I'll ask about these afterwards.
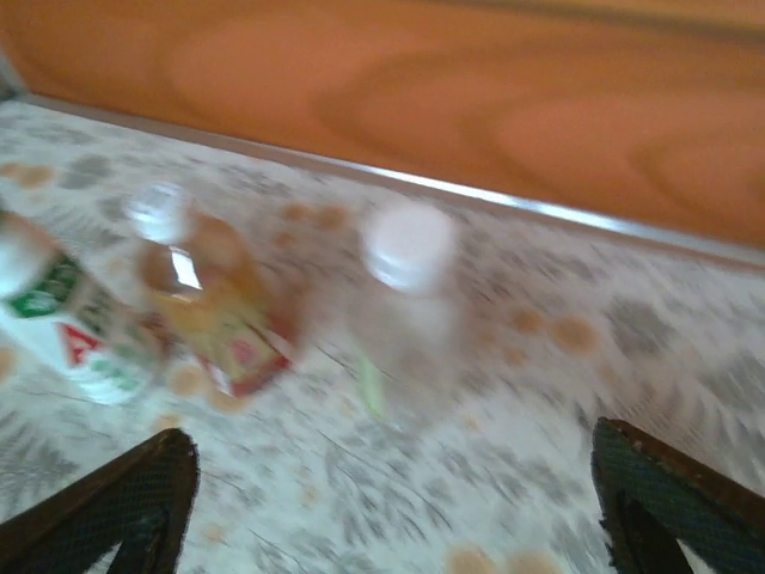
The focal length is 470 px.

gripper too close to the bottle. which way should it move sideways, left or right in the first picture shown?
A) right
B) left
A
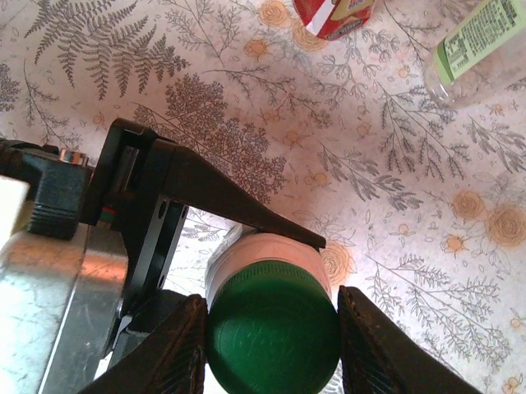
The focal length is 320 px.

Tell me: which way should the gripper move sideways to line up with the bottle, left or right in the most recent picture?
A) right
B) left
A
